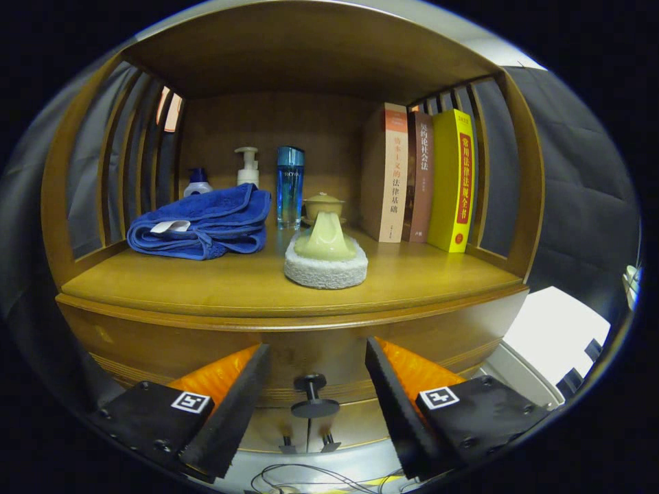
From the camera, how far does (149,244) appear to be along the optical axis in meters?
0.209

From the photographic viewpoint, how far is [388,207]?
1.147ft

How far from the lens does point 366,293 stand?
179mm

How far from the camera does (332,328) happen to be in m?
0.144

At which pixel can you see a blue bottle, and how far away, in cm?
(290, 185), 41.6 cm

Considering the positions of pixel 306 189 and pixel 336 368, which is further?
pixel 306 189

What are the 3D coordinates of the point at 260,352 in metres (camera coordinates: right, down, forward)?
(-0.043, 0.076, 0.122)

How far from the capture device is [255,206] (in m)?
0.291

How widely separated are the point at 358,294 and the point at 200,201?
243 mm

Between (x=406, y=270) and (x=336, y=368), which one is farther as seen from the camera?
(x=406, y=270)

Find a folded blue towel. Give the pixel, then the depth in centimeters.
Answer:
(202, 222), 23.5 centimeters

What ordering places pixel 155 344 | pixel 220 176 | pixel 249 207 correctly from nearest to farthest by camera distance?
1. pixel 155 344
2. pixel 249 207
3. pixel 220 176

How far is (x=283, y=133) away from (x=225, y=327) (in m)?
0.463

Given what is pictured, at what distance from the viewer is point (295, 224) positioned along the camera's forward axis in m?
0.442

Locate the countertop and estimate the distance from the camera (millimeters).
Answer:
[211,281], 176 millimeters

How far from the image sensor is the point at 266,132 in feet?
1.383

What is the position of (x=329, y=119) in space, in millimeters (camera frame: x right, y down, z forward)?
(7, -340, 440)

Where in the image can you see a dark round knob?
[313, 396]

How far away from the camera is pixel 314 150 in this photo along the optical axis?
18.01 inches

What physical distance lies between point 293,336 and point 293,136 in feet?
1.523

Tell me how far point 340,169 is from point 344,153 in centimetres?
4.5
